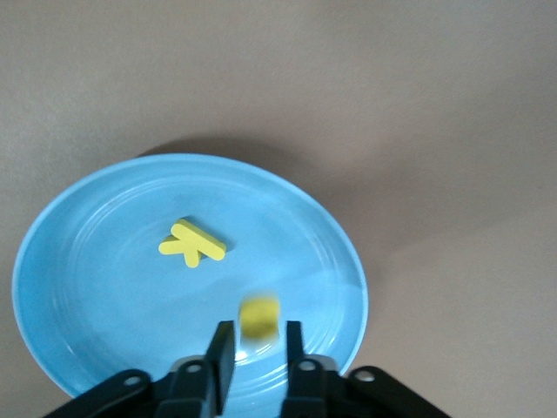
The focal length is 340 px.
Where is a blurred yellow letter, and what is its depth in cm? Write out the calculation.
Position in the image: (259, 313)
Endpoints: (259, 296), (259, 342)
Size in pixels = 342 - 296 = 46 px
Actual size ≈ 2.1 cm
Distance from the camera = focal length · actual size / size in pixels = 340 · 2.1 / 46 = 15.5 cm
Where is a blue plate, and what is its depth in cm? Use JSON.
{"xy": [77, 330], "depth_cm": 20.5}
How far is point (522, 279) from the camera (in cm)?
22.7
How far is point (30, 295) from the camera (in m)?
0.185
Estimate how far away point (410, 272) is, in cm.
21.9
